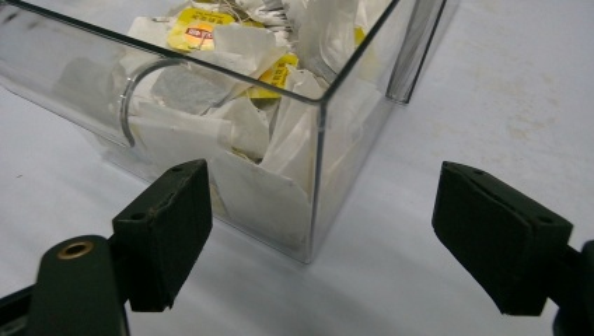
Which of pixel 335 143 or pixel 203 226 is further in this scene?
pixel 335 143

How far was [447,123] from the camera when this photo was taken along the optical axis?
19.9 cm

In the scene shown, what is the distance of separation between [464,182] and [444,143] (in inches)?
4.62

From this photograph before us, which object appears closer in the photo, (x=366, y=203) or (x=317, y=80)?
(x=317, y=80)

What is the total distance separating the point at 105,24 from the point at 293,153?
0.287 m

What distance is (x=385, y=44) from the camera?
0.142m

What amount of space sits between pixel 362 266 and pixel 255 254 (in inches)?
1.98

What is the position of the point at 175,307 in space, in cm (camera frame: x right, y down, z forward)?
(-5.2, 6.0, 13.0)

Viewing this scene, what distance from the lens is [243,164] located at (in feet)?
0.341

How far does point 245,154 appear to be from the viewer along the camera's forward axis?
0.113m

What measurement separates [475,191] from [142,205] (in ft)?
0.266

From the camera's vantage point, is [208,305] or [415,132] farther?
[415,132]

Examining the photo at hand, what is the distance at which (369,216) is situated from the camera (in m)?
0.158

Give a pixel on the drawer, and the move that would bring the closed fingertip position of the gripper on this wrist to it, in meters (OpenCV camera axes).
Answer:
(318, 133), offset (-0.001, -0.018, -0.007)

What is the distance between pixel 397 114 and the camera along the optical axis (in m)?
0.205

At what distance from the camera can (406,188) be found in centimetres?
16.8

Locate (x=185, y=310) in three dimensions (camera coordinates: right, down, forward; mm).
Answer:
(-47, 61, 129)

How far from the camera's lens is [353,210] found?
160 mm
